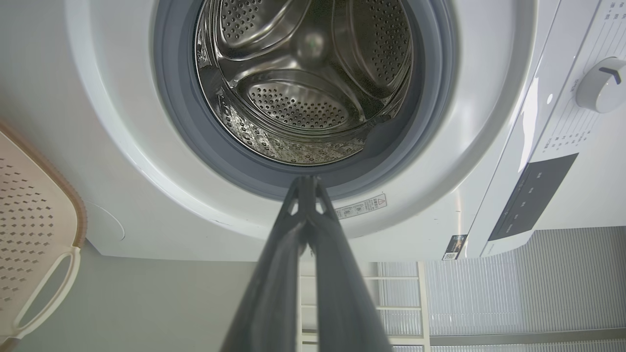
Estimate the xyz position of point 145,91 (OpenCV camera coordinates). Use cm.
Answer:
(-21.0, -10.0, 30.1)

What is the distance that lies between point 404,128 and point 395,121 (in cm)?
2.4

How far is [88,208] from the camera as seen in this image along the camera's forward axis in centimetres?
40.6

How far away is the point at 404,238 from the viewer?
0.39 metres

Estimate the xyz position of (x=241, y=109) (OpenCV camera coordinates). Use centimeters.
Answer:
(-19.8, -17.3, 69.0)

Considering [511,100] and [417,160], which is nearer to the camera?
[511,100]

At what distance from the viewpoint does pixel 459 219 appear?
36.4 cm

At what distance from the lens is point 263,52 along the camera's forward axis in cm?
62.6

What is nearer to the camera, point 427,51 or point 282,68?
point 427,51

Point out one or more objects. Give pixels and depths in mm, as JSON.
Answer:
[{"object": "washing machine", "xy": [122, 146], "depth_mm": 328}, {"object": "basket", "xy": [39, 215], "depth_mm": 340}, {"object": "drum", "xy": [303, 73], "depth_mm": 646}]

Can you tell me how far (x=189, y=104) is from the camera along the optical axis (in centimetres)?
32.1

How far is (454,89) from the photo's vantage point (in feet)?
0.90

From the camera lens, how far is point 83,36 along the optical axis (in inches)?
10.11

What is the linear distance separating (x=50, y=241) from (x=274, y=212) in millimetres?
330

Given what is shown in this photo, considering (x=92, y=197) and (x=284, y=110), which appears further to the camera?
(x=284, y=110)

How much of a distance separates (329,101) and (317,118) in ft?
0.20

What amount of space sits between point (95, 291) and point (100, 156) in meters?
0.37

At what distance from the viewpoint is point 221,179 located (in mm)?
375
